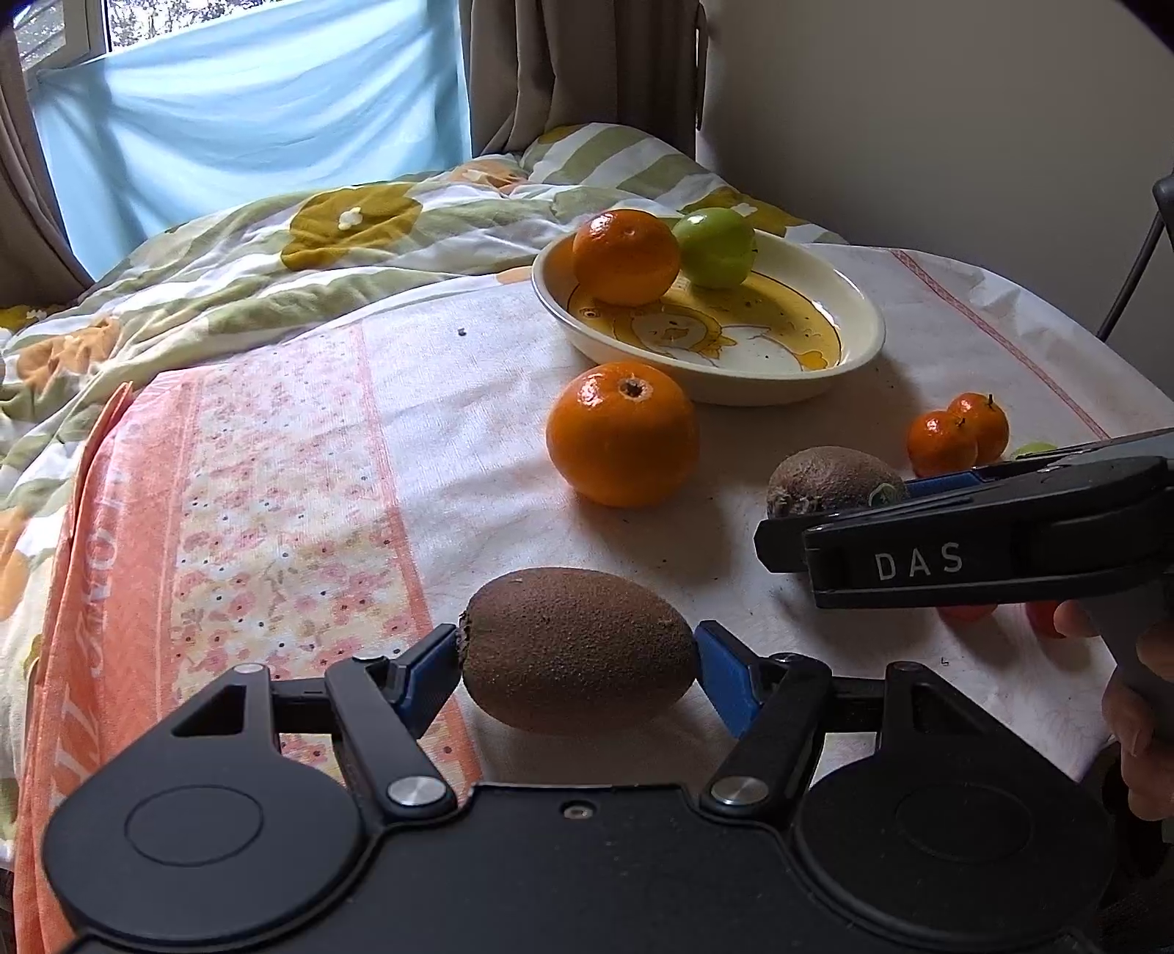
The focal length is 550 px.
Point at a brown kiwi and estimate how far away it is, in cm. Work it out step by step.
Location: (564, 650)
Endpoints: (461, 650), (695, 650)
Span in pixels = 695 - 461 = 234 px
Actual span ≈ 5.9 cm
Distance from the camera = focal length * actual span / span in pixels = 550 * 5.9 / 234 = 13.9 cm
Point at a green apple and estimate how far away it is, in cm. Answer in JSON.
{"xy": [715, 240], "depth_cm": 29.4}
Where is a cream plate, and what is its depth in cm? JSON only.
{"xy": [772, 339], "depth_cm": 29.1}
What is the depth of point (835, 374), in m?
0.22
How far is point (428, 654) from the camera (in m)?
0.12
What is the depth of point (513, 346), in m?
0.29
